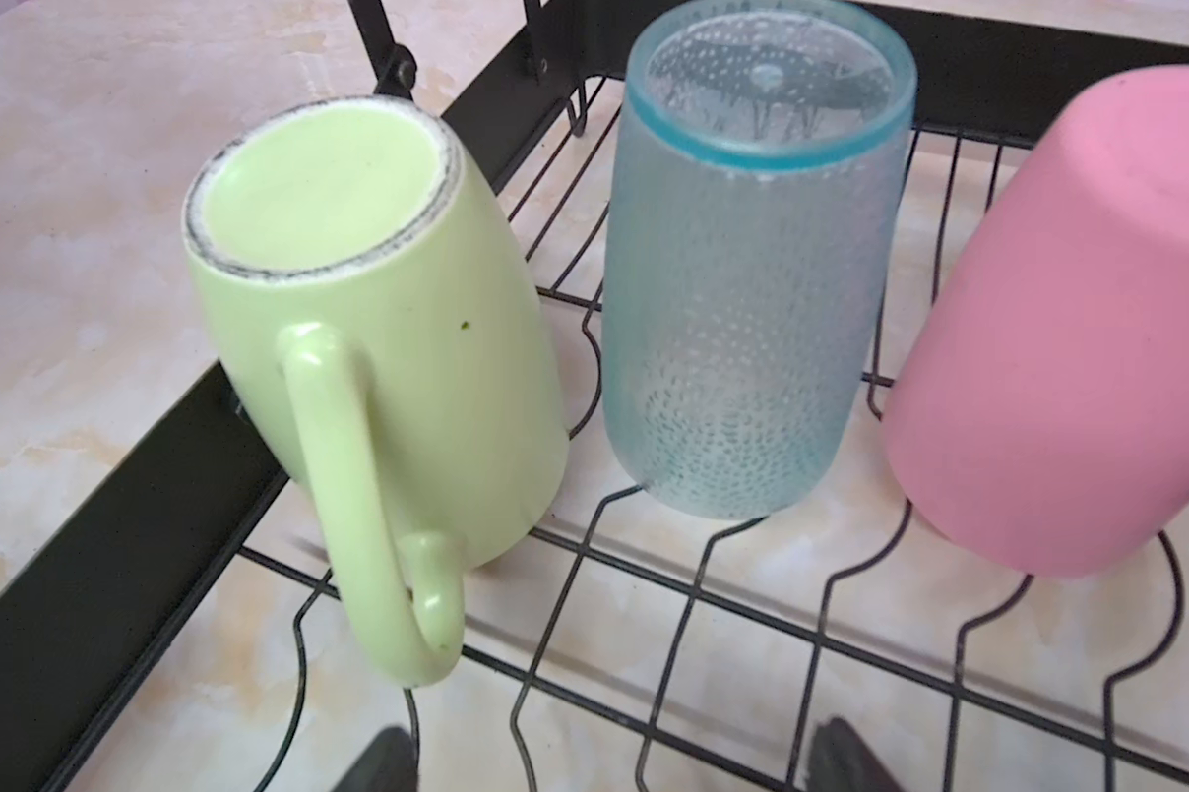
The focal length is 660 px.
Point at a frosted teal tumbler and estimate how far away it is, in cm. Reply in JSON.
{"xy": [759, 174], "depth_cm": 12.2}
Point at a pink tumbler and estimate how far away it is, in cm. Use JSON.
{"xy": [1178, 261], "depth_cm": 11.8}
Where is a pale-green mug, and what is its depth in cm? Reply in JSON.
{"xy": [358, 269], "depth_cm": 12.3}
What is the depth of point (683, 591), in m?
0.21
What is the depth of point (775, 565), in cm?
21.8
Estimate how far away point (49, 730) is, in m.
0.17
